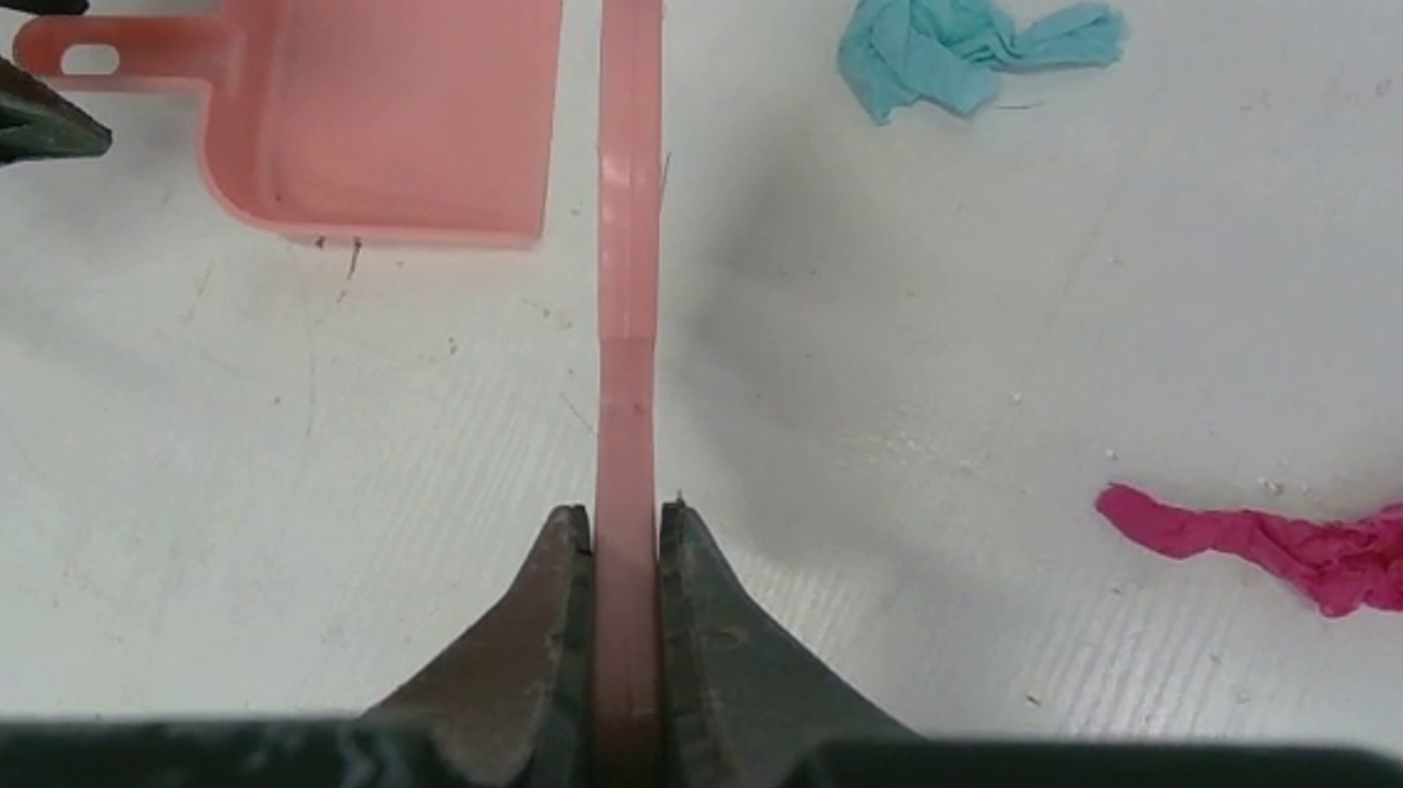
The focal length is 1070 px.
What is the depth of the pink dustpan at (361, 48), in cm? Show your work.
Actual span ≈ 20.5 cm
Endpoints: (18, 38), (556, 55)
Span in the image = √((556 − 18)² + (55 − 38)²) = 538 px
Depth = focal length × actual span ÷ span in the image = 1070 × 20.5 ÷ 538 = 40.8 cm
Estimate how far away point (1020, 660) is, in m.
0.297
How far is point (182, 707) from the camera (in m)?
0.378
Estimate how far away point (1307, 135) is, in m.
0.300
